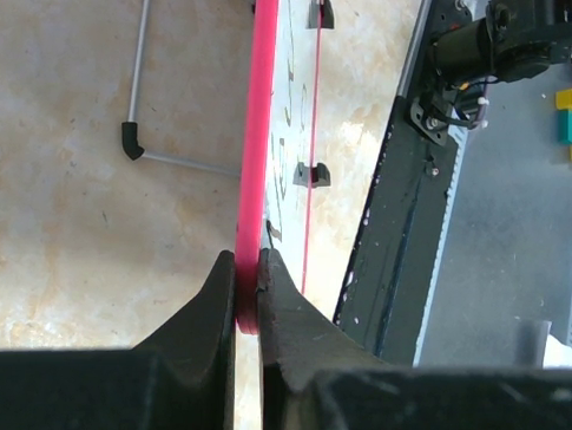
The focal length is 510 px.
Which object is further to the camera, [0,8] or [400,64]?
[400,64]

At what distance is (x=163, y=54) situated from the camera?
36.4 centimetres

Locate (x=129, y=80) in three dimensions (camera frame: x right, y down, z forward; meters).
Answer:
(-0.109, -0.093, 0.344)

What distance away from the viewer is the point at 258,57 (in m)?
0.140

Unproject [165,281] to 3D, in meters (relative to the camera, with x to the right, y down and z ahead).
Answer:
(-0.085, 0.047, 0.355)

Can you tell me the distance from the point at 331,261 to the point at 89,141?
24.2cm

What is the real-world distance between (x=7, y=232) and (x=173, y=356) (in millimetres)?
260

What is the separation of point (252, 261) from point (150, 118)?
0.827ft

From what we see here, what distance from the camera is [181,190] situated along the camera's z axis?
0.368 metres

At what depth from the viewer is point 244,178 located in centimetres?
13.7

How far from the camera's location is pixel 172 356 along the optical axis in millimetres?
74

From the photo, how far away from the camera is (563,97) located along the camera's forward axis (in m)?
0.813

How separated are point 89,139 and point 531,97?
26.20 inches

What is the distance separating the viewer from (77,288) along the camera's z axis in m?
0.314

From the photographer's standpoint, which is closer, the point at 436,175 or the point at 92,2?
the point at 92,2

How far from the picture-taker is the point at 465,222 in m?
0.616

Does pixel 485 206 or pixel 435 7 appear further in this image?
pixel 485 206

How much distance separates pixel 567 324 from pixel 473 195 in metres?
0.306

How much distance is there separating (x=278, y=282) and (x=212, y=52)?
0.318m

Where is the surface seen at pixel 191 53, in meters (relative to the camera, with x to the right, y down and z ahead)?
(-0.072, -0.123, 0.381)

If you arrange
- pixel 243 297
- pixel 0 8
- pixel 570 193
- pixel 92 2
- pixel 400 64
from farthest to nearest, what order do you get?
pixel 570 193 > pixel 400 64 > pixel 92 2 > pixel 0 8 > pixel 243 297

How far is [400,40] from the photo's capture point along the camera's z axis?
0.563 meters

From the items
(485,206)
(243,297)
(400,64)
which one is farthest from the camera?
(485,206)
